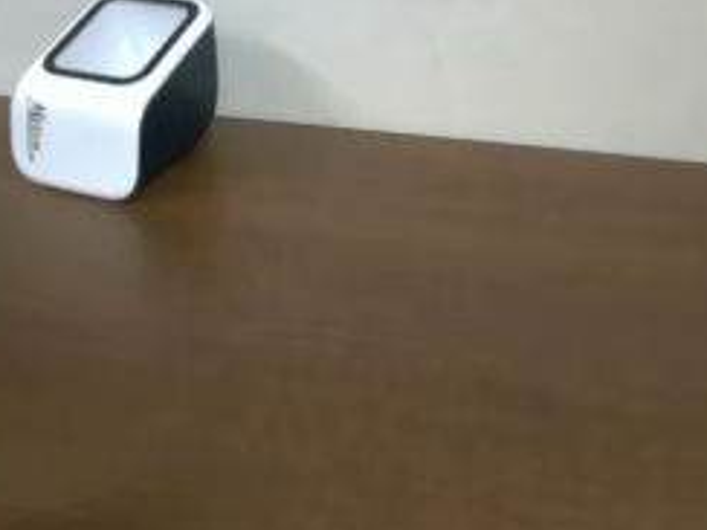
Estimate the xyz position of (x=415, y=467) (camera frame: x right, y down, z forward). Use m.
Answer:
(0.023, 0.076, 0.359)

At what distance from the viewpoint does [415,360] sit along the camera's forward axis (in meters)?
0.42

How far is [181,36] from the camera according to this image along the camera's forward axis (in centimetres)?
55.4

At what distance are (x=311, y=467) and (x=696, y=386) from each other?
171mm

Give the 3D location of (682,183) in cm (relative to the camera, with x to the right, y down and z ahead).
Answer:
(20.0, -5.0, 57.8)

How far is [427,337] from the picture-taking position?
0.43 metres

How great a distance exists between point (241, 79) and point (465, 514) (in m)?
0.39

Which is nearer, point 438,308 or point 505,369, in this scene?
point 505,369

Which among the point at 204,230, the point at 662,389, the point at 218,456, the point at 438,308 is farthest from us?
the point at 204,230

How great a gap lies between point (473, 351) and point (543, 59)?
9.73 inches

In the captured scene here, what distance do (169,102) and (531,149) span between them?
236mm

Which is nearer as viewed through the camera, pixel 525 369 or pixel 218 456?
pixel 218 456

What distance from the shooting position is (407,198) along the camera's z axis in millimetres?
552

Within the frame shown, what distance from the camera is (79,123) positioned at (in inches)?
20.74

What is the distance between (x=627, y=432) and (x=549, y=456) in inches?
1.45

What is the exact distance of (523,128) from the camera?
24.36 inches

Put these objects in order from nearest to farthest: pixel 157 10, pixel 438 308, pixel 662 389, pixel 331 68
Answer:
pixel 662 389 → pixel 438 308 → pixel 157 10 → pixel 331 68

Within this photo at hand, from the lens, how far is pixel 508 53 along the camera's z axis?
0.60 m

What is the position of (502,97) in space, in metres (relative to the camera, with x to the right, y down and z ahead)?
(0.097, -0.109, 0.610)

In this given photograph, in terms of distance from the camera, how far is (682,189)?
570mm

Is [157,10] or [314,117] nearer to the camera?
[157,10]

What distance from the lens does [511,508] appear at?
1.124 feet

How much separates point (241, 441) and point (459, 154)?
296mm
